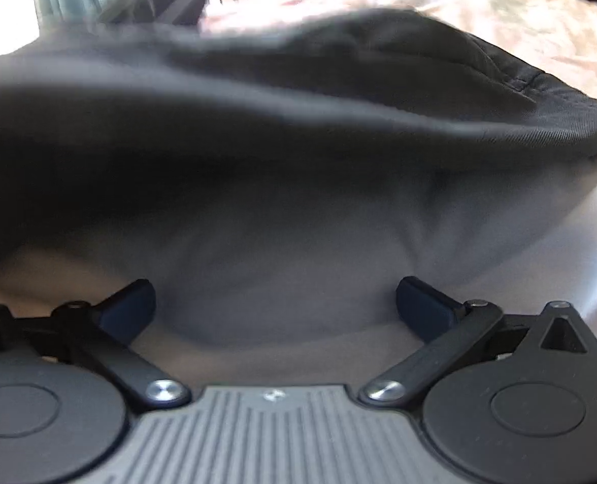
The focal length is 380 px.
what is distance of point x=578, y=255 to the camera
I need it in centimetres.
13.2
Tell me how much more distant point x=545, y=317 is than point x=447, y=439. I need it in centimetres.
3.0
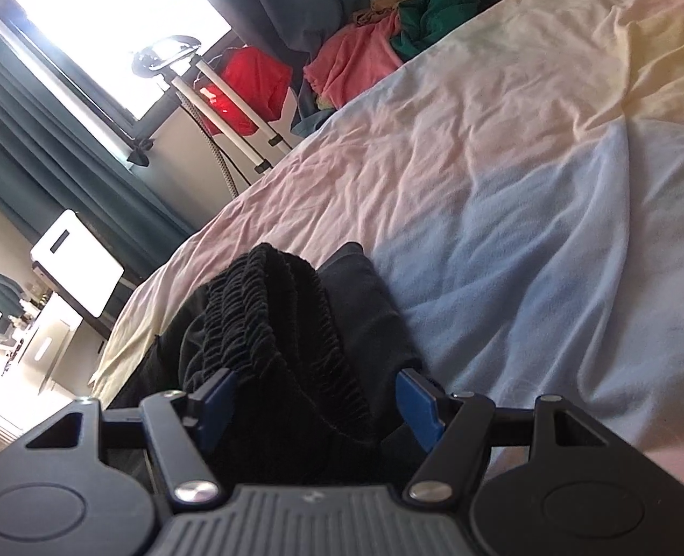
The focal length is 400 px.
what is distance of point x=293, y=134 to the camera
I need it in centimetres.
142.7
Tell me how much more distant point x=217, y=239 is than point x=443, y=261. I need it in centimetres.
32.9
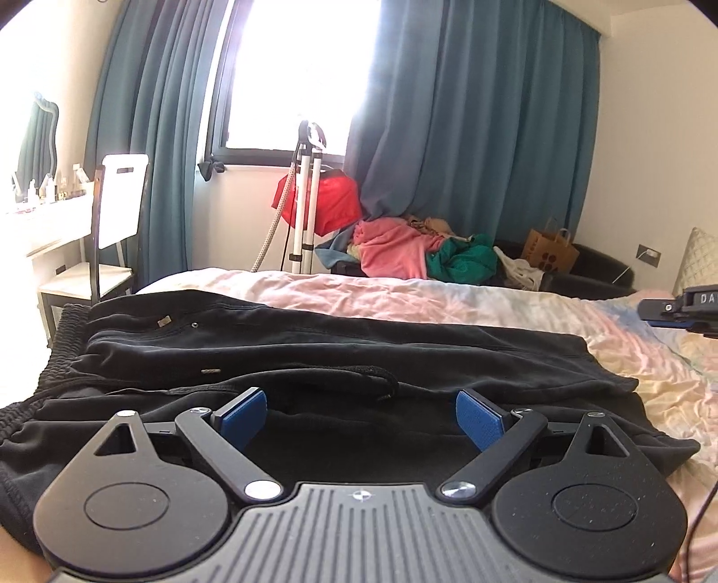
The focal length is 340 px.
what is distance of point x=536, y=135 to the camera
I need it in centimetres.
160.1
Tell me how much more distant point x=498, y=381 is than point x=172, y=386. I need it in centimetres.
11.1
